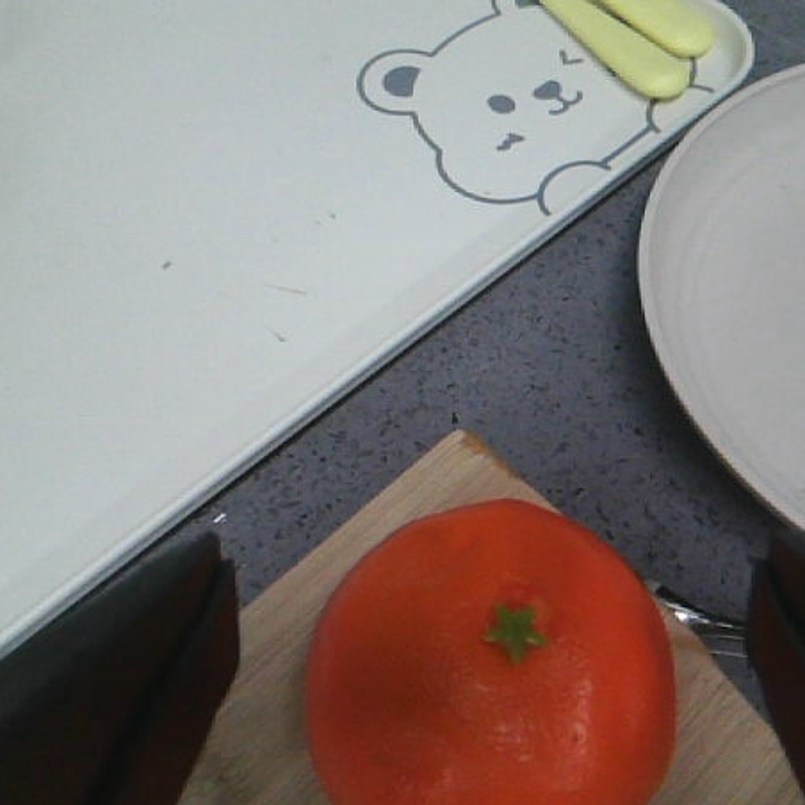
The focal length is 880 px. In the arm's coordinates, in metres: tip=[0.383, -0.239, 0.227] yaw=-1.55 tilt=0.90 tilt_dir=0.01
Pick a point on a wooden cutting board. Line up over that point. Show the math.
Wooden cutting board: pixel (731, 800)
Spot straight below the gripper: (480, 697)
Gap right in the picture: about 0.055 m
Gap up in the picture: about -0.007 m
Picture right, in the arm's axes = (cos(yaw), sin(yaw)) = (cos(-1.55), sin(-1.55)) = (0.021, -1.000)
Picture up, in the arm's axes = (-sin(yaw), cos(yaw)) = (1.000, 0.021)
Move = gap right * picture right + gap up * picture up = 0.055 * (0.021, -1.000) + (-0.007) * (1.000, 0.021) = (-0.006, -0.055) m
Target = tip + move = (0.383, -0.239) + (-0.006, -0.055) = (0.377, -0.294) m
Length of the move = sqrt((-0.006)^2 + (-0.055)^2) = 0.055 m
Lined up before moving (within 0.02 m)? 0.055 >= 0.02, so no
